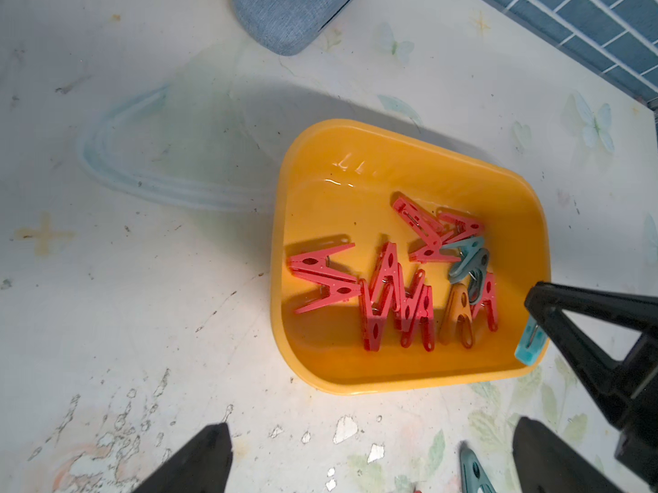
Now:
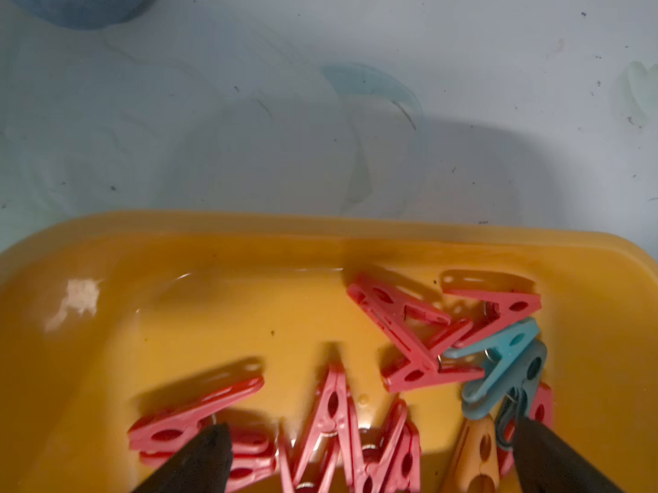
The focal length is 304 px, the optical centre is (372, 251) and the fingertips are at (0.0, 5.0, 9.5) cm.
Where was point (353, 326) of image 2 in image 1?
[393, 227]
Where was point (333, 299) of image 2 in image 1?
[385, 211]
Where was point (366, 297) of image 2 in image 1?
[405, 205]
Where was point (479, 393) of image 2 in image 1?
[458, 270]
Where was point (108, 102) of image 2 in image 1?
[279, 91]
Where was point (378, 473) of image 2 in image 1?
[412, 305]
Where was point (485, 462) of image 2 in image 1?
[464, 308]
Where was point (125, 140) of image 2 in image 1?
[286, 111]
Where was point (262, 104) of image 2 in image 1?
[351, 106]
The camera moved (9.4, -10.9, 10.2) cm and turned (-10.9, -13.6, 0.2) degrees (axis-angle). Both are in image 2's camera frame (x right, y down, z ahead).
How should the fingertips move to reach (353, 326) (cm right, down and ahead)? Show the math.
Same point in image 1: (393, 227)
Lens distortion: small
With the camera's turn undone = (393, 227) rotated by (10.9, 13.6, -0.2) degrees = (470, 164)
Shift in y = 164 - 326 = -162 px
Pixels from centre = 164 - 251 = -87 px
Depth = (focal length * move down - pixels from centre * move ahead) / shift = (304 * (-10.9) - (-87) * 10.2) / (-162) = (-3313.6 - (-887.4)) / (-162) = -2426.2 / (-162) = 15.0 cm
Right of the camera ~ -1.0 cm
Down from the camera ~ 3.4 cm
From the fingertips = (right, down, depth) - fingertips = (-1.0, 3.4, 15.0) - (0.0, 5.0, 9.5) = (-1.0, -1.6, 5.5) cm
Would closing now pinch that exact spot? no
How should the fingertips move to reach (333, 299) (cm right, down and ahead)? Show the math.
Same point in image 1: (385, 211)
Lens distortion: small
With the camera's turn undone = (385, 211) rotated by (10.9, 13.6, -0.2) degrees = (462, 146)
Shift in y = 146 - 299 = -153 px
Pixels from centre = 146 - 251 = -105 px
Depth = (focal length * move down - pixels from centre * move ahead) / shift = (304 * (-10.9) - (-105) * 10.2) / (-153) = (-3313.6 - (-1071)) / (-153) = -2242.6 / (-153) = 14.7 cm
Right of the camera ~ -1.9 cm
Down from the camera ~ 2.1 cm
From the fingertips = (right, down, depth) - fingertips = (-1.9, 2.1, 14.7) - (0.0, 5.0, 9.5) = (-1.9, -2.9, 5.2) cm
Would closing now pinch that exact spot? no
